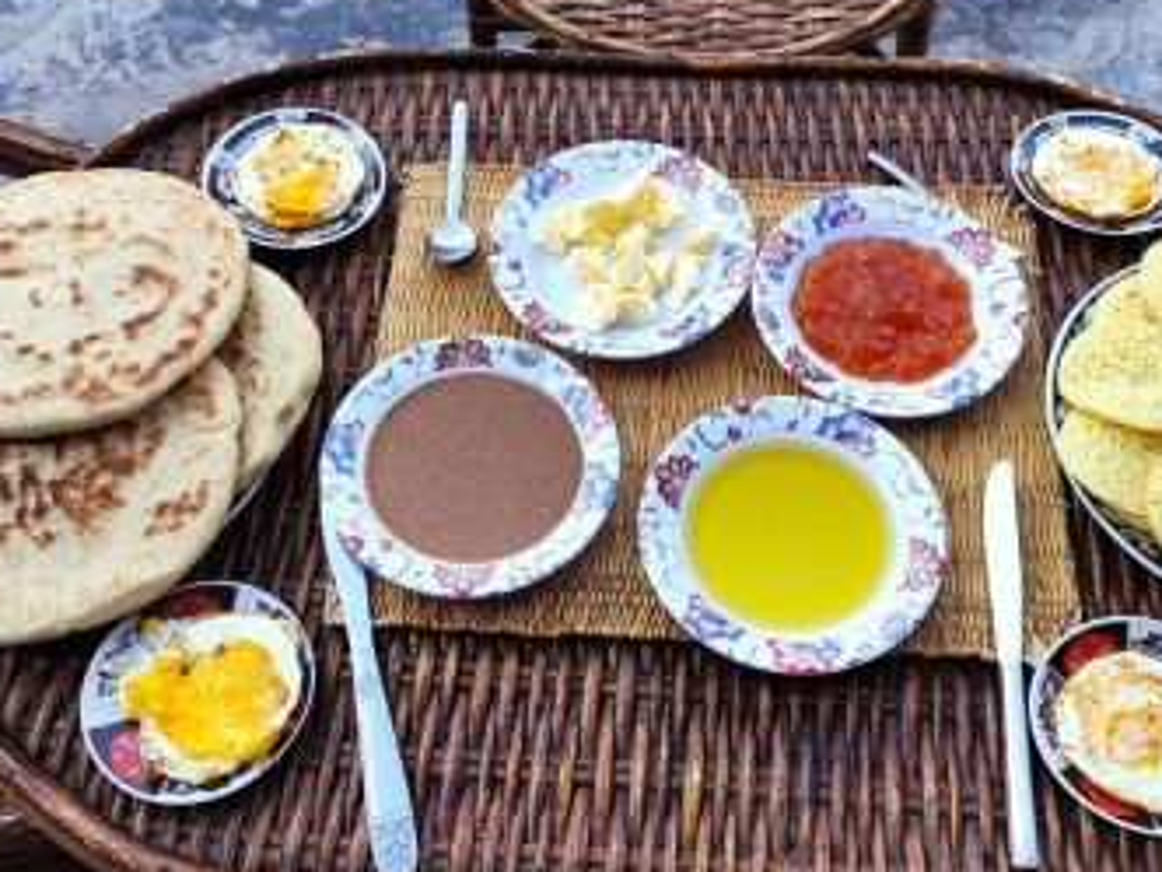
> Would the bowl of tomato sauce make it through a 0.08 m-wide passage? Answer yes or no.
No.
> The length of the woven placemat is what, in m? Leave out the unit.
0.378
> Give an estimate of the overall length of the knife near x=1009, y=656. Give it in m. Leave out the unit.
0.208
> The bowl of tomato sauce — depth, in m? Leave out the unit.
1.198
